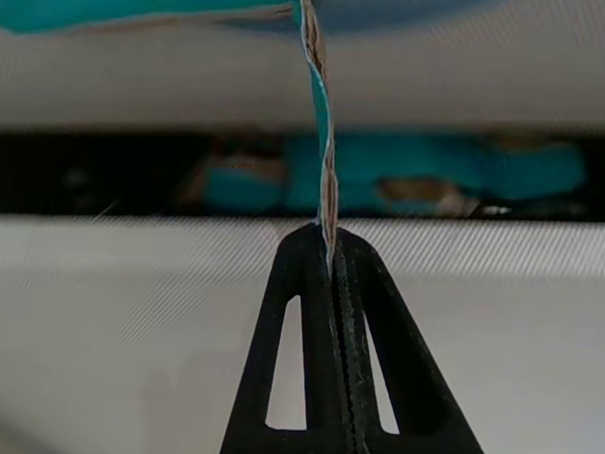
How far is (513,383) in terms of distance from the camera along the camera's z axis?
251 millimetres

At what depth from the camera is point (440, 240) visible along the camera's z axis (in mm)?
188

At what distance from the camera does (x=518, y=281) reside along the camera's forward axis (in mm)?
187

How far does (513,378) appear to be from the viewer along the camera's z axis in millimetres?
247

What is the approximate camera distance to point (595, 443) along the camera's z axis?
32.5 cm

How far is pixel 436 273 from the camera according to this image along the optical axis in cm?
18.4

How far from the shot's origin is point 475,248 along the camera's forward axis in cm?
18.7

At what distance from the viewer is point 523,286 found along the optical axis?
0.620ft
